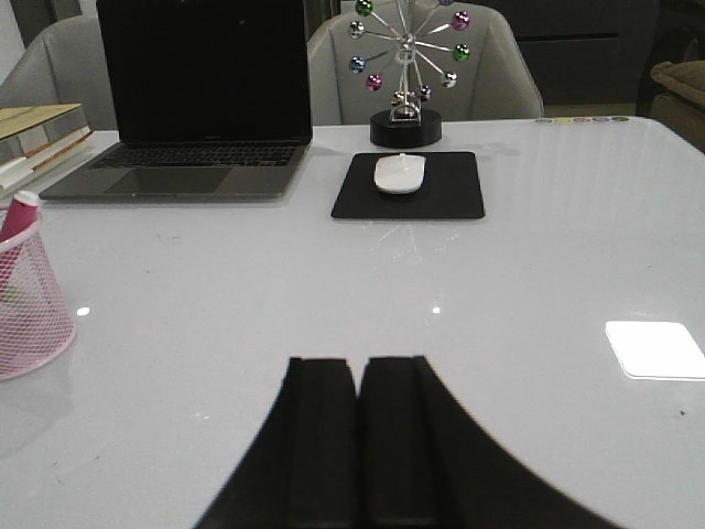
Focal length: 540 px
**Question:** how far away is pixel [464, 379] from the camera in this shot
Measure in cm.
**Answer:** ~35.6 cm

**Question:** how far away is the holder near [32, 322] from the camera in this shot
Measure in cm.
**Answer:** ~38.2 cm

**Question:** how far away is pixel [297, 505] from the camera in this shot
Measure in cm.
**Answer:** ~7.4 cm

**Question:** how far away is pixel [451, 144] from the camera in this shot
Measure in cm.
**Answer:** ~76.9 cm

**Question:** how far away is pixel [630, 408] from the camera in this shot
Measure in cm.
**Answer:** ~32.8 cm

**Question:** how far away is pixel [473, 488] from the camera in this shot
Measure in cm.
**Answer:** ~7.0 cm

